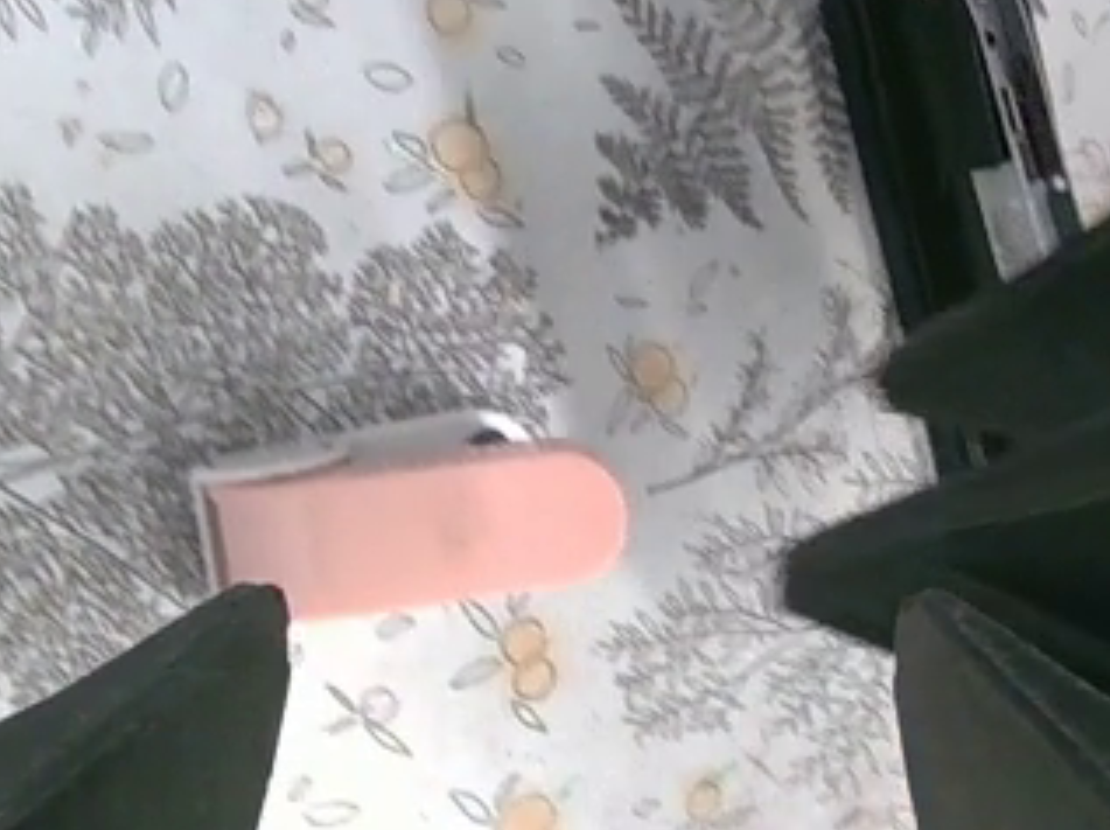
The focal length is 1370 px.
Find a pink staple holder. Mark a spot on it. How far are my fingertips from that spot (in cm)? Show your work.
Where the fingertips would meet: pixel (582, 613), depth ≈ 14.9 cm
Pink staple holder: pixel (442, 509), depth ≈ 21.1 cm
Forward = object depth - fingertip depth = 21.1 - 14.9 = 6.2 cm
Right of the fingertips ≈ -2.3 cm
Down from the fingertips ≈ -0.8 cm
Total distance = sqrt(forward^2 + right^2 + down^2) = sqrt(6.2^2 + (-2.3)^2 + (-0.8)^2) = 6.7 cm
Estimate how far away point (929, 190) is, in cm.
29.9
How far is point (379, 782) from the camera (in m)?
0.254
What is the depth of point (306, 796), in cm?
24.6
